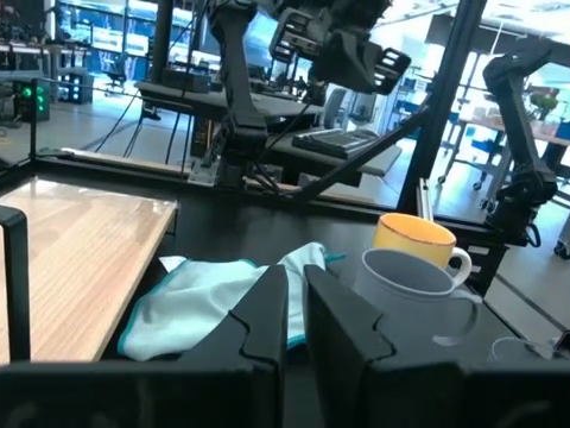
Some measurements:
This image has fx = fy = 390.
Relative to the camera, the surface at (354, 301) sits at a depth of 8 centimetres.
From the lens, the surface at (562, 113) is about 406 centimetres away.
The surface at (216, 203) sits 70 centimetres from the camera.
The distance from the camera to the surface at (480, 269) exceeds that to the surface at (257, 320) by 80 centimetres.
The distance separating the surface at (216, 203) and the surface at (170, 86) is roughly 63 centimetres.
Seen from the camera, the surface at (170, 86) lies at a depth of 116 centimetres.
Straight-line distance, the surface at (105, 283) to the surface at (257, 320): 31 centimetres.
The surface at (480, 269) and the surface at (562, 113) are 414 centimetres apart.
